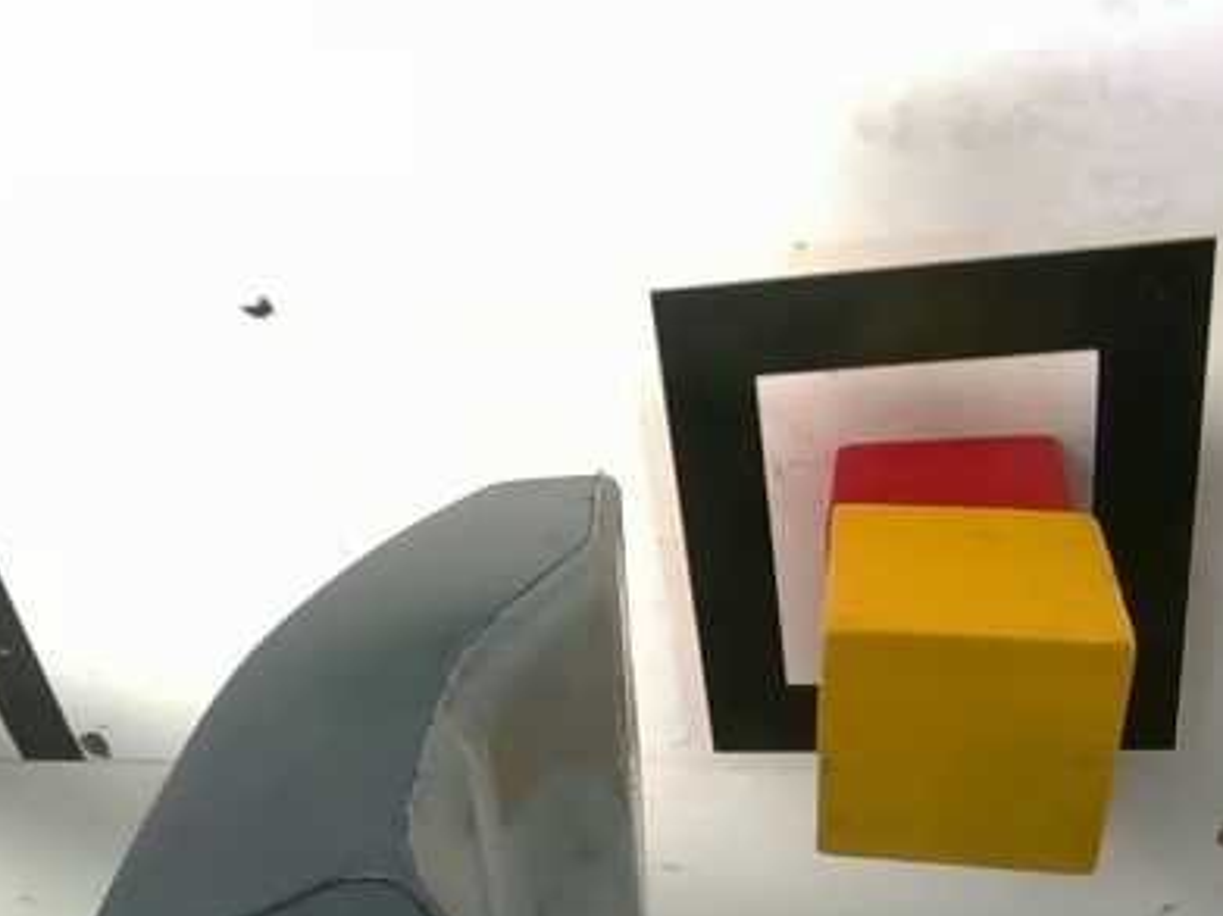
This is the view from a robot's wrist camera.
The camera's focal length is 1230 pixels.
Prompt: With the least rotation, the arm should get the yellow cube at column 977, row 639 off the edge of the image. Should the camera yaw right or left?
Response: left

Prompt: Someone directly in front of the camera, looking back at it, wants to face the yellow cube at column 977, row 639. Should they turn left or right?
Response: left

